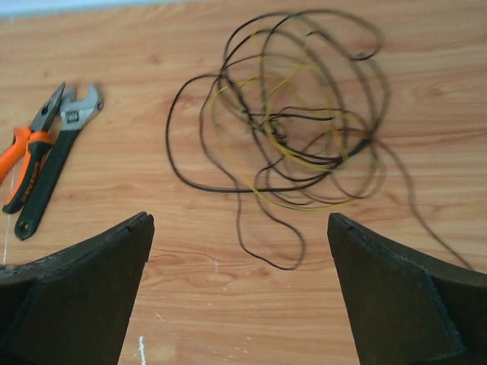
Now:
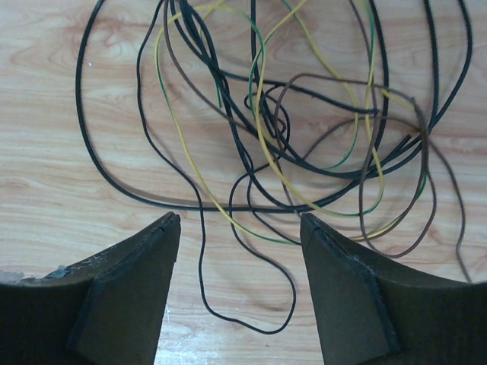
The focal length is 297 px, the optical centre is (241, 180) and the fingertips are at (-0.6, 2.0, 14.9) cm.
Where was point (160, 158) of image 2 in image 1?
[212, 164]
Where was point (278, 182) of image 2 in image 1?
[285, 172]
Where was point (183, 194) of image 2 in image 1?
[226, 184]
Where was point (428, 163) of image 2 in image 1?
[378, 154]
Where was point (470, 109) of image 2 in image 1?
[398, 121]
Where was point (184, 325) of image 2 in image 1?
[227, 275]
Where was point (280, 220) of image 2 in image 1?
[289, 196]
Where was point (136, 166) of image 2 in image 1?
[198, 170]
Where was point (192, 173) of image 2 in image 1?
[232, 171]
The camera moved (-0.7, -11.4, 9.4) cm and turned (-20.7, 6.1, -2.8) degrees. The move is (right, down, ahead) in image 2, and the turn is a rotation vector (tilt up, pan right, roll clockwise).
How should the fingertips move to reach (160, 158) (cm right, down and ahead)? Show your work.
In image 1: (212, 164)
Lens distortion: small
Corrected for the turn = (212, 164) rotated by (20.7, -6.1, 2.8) degrees = (179, 45)
Disparity in y = 45 − 158 = -113 px
Pixels from centre = 45 − 180 = -135 px
Depth = (focal length × move down − pixels from centre × move ahead) ÷ disparity = (297 × (-11.4) − (-135) × 9.4) ÷ (-113) = (-3385.8 − (-1269)) ÷ (-113) = -2116.8 ÷ (-113) = 18.7 cm
Right of the camera = (x − centre x) × depth ÷ focal length = (160 − 241) × 18.7 ÷ 297 = -5.1 cm
Down from the camera = (y − centre y) × depth ÷ focal length = (158 − 180) × 18.7 ÷ 297 = -1.4 cm
Offset = (right, down, depth) − fingertips = (-5.1, -1.4, 18.7) − (-0.6, 2.0, 14.9) = (-4.5, -3.4, 3.8) cm
Would closing now pinch that exact spot? no
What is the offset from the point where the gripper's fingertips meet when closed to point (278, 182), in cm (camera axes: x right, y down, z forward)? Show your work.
In image 1: (285, 172)
Lens distortion: small
Corrected for the turn = (285, 172) rotated by (20.7, -6.1, 2.8) degrees = (258, 61)
Disparity in y = 61 − 182 = -121 px
Pixels from centre = 61 − 180 = -119 px
Depth = (focal length × move down − pixels from centre × move ahead) ÷ disparity = (297 × (-11.4) − (-119) × 9.4) ÷ (-121) = (-3385.8 − (-1118.6)) ÷ (-121) = -2267.2 ÷ (-121) = 18.7 cm
Right of the camera = (x − centre x) × depth ÷ focal length = (278 − 241) × 18.7 ÷ 297 = 2.3 cm
Down from the camera = (y − centre y) × depth ÷ focal length = (182 − 180) × 18.7 ÷ 297 = 0.1 cm
Offset = (right, down, depth) − fingertips = (2.3, 0.1, 18.7) − (-0.6, 2.0, 14.9) = (2.9, -1.9, 3.8) cm
Would closing now pinch that exact spot? no
